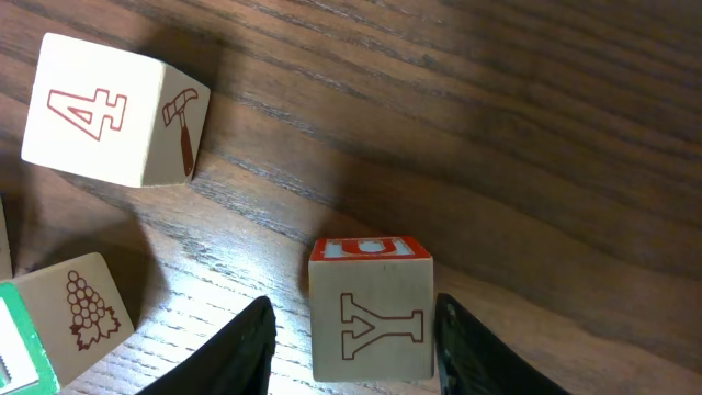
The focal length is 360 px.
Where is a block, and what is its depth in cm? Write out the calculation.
Position in the image: (115, 120)
Edge pixels: (100, 179), (130, 52)
Apparent size = sqrt((130 - 100)^2 + (179 - 52)^2) = 130 px
Physical size ≈ 3.0 cm
Depth = focal length * physical size / apparent size = 360 * 3.0 / 130 = 8.3 cm
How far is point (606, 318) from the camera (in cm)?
11.5
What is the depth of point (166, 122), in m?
0.087
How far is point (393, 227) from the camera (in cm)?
11.3
